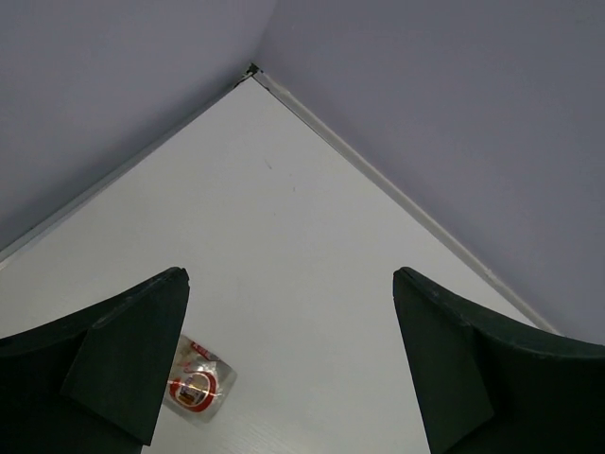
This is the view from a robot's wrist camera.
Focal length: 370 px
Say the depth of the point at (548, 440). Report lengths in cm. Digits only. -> 6.1
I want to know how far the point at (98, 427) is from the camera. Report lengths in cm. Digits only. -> 8.6
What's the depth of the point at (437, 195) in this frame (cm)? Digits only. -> 69.6
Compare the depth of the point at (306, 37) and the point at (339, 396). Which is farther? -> point at (306, 37)
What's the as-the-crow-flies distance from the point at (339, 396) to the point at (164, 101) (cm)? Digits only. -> 45.9
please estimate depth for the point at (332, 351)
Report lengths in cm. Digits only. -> 50.2
